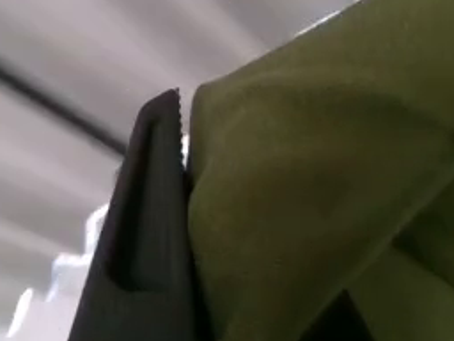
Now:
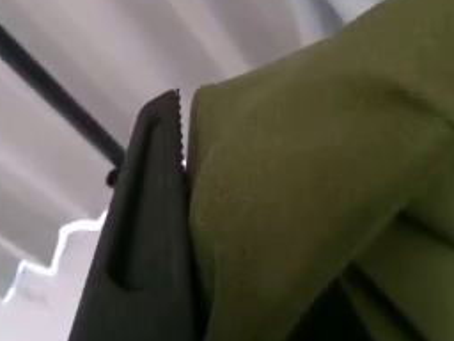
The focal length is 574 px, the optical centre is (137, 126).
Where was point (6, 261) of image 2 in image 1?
[41, 261]
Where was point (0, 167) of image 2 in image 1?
[19, 175]
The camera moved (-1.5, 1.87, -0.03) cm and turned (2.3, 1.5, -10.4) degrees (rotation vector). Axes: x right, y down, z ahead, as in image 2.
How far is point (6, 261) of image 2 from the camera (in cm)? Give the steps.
In image 1: (41, 261)
Lens distortion: small
Without the rotation = (41, 261) rotated by (-2.3, -1.5, 10.4) degrees = (-1, 265)
Shift in x = -1 - 6 = -7 px, too small to triangulate
Estimated depth ≈ 164.7 cm
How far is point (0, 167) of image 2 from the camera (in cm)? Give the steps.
In image 1: (19, 175)
Lens distortion: small
Without the rotation = (19, 175) rotated by (-2.3, -1.5, 10.4) degrees = (-6, 175)
Shift in y = 175 - 167 = 8 px, too small to triangulate
Estimated depth ≈ 143.7 cm
